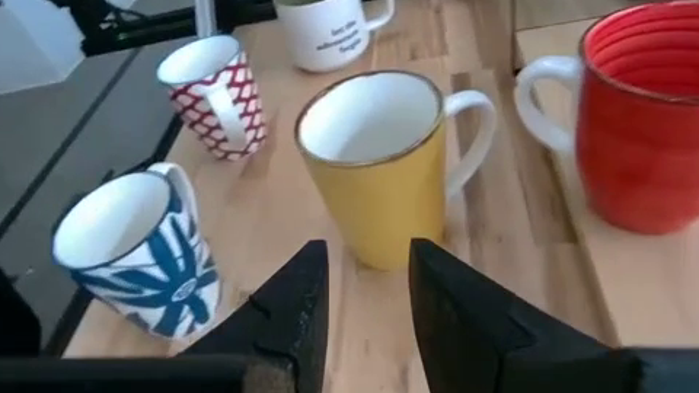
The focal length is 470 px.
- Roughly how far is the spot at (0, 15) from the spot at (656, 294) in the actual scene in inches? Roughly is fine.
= 130
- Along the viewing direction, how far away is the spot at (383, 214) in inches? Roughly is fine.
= 12
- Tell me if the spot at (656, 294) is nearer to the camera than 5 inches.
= No.
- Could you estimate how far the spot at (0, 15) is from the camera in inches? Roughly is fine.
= 99
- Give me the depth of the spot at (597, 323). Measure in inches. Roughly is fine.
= 12
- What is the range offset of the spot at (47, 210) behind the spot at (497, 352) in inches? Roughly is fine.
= 74
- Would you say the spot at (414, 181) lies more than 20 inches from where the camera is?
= No.
